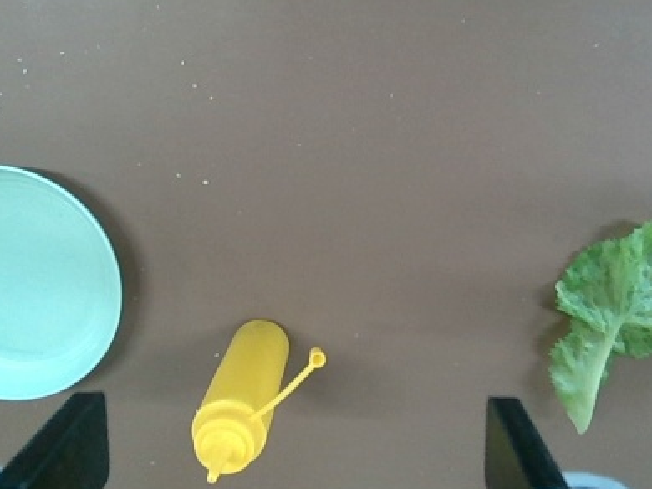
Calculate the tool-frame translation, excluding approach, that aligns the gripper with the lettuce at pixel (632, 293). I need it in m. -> Aligning the claw with the lettuce at pixel (632, 293) in the gripper's own frame takes 0.240m right and 0.073m down.
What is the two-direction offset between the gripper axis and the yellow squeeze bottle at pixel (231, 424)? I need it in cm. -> In gripper coordinates, pointing the fingers straight at the yellow squeeze bottle at pixel (231, 424) calls for a shift of 5.7cm left and 12.0cm down.
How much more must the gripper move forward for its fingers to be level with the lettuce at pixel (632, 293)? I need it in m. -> Roughly 0.334m.
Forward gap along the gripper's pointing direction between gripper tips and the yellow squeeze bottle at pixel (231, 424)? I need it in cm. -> 22.2cm more.
